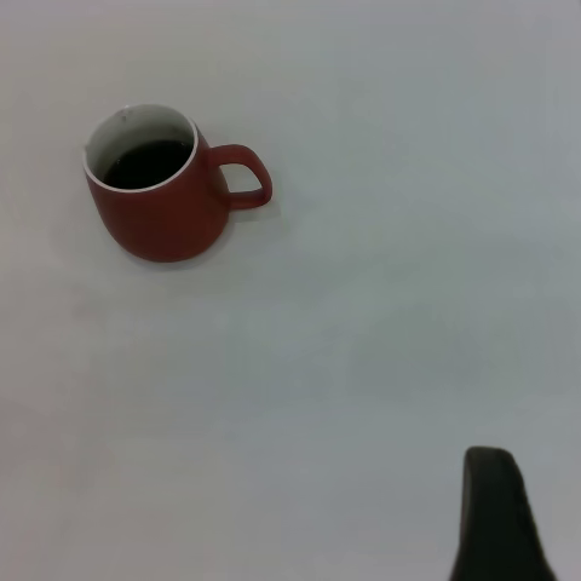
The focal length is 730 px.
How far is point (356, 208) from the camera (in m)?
0.577
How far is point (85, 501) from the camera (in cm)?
47.0
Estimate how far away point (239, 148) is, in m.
0.530
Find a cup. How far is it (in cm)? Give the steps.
Location: (159, 211)
Endpoints: (119, 111), (217, 239)
Apparent size = √((217 − 119)² + (239 − 111)²) = 161 px
Real size ≈ 11.3 cm
Depth = focal length × real size ÷ apparent size = 730 × 11.3 ÷ 161 = 51.2 cm
